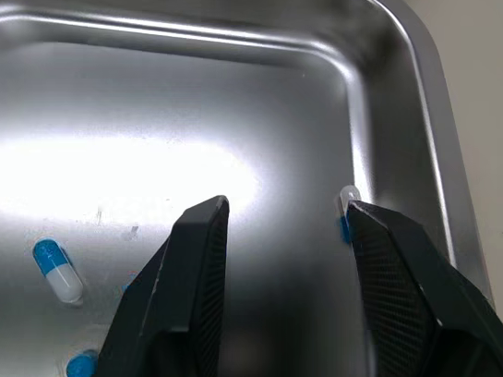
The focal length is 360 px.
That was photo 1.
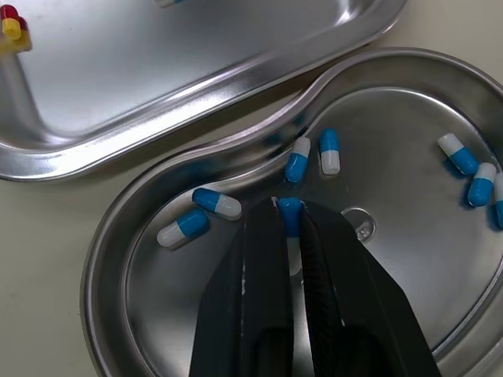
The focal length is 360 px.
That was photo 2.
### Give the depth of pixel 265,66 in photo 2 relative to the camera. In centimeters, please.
14.4 cm

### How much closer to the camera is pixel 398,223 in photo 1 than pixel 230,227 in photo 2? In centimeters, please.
7.2 cm

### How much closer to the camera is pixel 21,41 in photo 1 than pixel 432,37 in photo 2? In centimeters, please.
2.8 cm

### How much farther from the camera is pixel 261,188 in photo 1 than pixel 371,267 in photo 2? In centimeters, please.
6.1 cm

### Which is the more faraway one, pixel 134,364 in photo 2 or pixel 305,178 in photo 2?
Pixel 305,178 in photo 2

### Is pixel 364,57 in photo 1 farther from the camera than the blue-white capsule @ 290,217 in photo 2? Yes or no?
Yes

